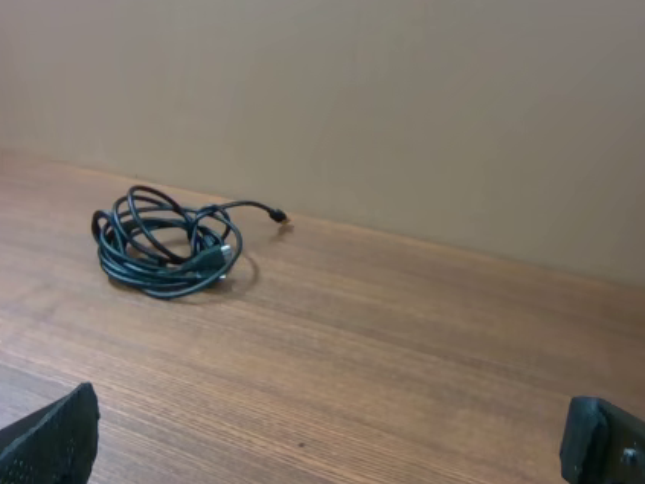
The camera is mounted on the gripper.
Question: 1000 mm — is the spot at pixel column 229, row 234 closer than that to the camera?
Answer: yes

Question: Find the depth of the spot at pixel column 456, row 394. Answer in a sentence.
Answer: Along the camera's viewing axis, the spot at pixel column 456, row 394 is 379 mm out.

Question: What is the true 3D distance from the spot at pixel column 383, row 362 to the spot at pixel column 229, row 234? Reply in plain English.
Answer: Straight-line distance, the spot at pixel column 383, row 362 to the spot at pixel column 229, row 234: 282 mm.

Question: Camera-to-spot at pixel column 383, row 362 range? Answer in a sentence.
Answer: The estimated depth of the spot at pixel column 383, row 362 from the camera is 407 mm.

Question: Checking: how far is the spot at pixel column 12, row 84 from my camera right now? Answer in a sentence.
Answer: From the viewpoint of this photo, the spot at pixel column 12, row 84 is 775 mm away.

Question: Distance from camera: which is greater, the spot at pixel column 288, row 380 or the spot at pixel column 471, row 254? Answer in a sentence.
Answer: Measured from the camera, the farther of the spot at pixel column 288, row 380 and the spot at pixel column 471, row 254 is the spot at pixel column 471, row 254.

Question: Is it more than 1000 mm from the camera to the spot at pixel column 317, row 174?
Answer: no

